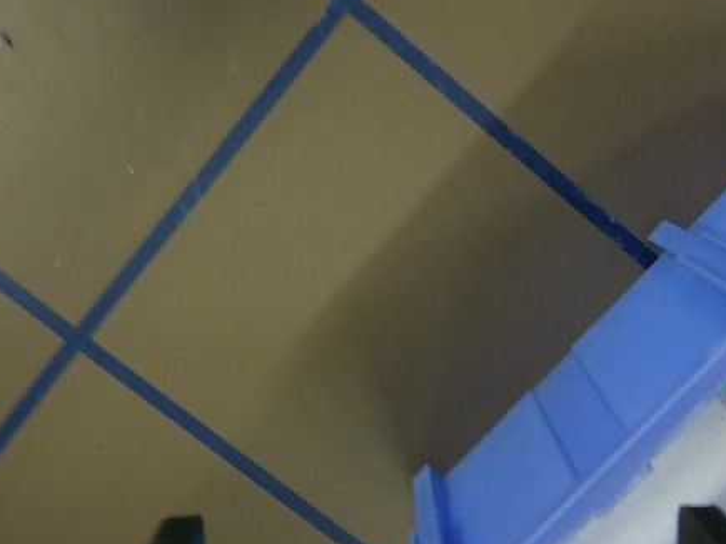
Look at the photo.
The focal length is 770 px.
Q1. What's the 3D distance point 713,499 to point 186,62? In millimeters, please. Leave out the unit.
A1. 384

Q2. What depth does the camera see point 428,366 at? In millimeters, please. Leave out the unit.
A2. 443

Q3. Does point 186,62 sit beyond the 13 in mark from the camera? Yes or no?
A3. yes

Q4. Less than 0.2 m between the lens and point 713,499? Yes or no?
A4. no

